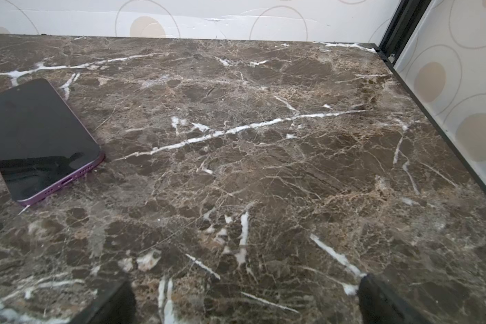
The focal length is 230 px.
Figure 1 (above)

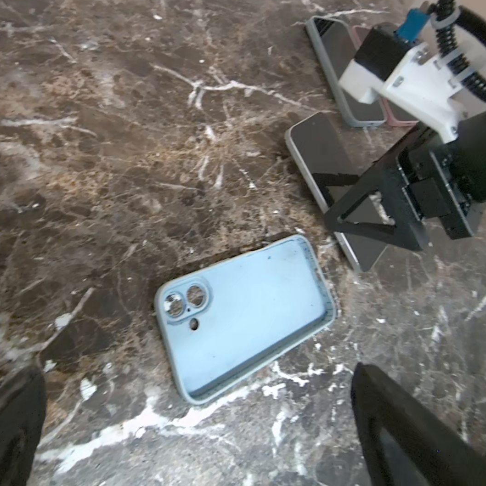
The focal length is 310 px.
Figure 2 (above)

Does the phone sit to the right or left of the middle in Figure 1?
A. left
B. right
A
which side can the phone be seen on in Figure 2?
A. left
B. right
B
